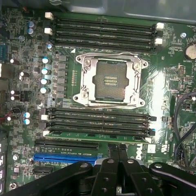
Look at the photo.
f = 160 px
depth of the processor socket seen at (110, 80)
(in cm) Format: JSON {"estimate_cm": 22.8}
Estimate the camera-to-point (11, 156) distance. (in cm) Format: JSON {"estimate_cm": 24.3}
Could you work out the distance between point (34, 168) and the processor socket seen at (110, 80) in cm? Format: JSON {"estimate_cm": 16.7}
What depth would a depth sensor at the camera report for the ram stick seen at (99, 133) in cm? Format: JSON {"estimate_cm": 23.3}
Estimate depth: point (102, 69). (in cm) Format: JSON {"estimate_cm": 22.8}
